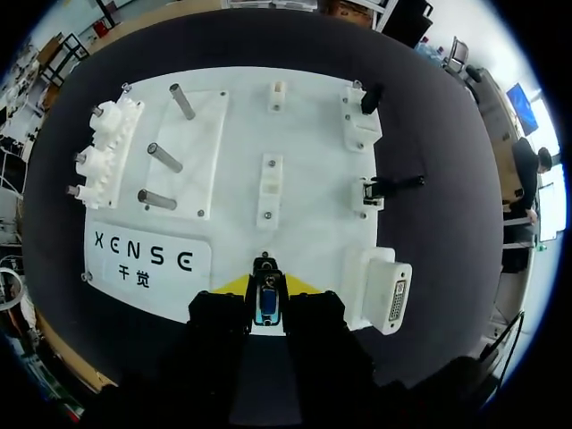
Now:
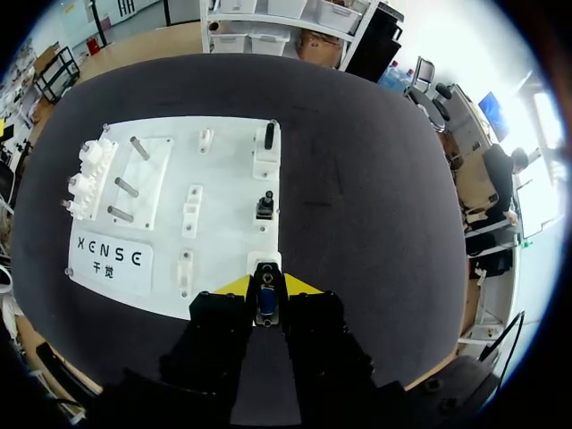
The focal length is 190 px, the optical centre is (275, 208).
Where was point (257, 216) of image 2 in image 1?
[364, 200]
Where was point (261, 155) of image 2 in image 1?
[359, 121]
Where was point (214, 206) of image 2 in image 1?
[301, 184]
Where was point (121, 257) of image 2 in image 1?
[160, 260]
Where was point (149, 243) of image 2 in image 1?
[205, 239]
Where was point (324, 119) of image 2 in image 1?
[400, 90]
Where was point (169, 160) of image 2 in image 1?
[226, 120]
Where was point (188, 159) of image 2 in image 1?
[255, 119]
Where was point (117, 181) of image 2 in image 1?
[152, 149]
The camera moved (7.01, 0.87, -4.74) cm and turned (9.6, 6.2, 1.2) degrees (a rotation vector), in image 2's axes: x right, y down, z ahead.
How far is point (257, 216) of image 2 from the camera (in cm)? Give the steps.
Same point in image 1: (364, 200)
Lens distortion: too large to triangulate
Depth ≈ 18.5 cm
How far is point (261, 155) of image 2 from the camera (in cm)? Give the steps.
Same point in image 1: (359, 121)
Lens distortion: too large to triangulate
Depth ≈ 20.2 cm
